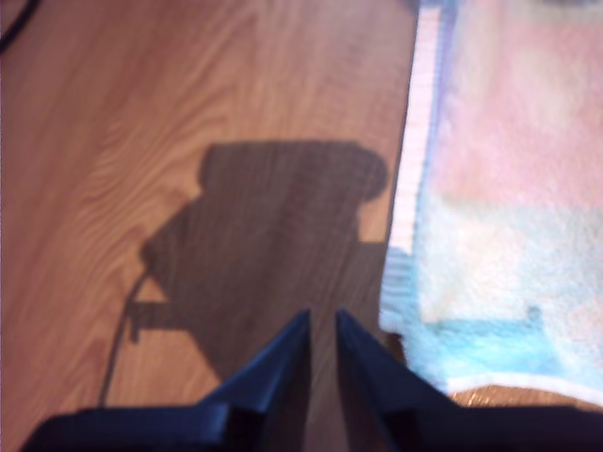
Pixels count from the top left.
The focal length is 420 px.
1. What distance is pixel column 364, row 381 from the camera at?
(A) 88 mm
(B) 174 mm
A
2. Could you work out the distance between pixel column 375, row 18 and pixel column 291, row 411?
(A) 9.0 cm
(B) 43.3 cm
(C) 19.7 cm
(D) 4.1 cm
C
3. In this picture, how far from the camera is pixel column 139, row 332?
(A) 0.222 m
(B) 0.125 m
A
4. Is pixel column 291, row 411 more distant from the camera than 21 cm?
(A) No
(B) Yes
A
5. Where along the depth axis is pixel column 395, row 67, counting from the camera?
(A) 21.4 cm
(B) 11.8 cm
A
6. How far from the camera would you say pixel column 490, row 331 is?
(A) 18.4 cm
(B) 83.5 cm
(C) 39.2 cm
A
